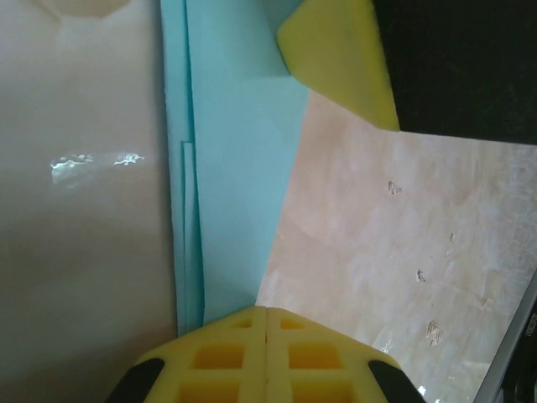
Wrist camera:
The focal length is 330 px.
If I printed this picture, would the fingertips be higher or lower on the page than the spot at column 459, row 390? Higher
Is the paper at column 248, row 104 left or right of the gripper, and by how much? Left 5 mm
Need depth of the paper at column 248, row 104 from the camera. About 88 mm
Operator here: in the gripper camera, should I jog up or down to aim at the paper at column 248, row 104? Up
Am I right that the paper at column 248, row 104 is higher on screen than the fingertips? Yes
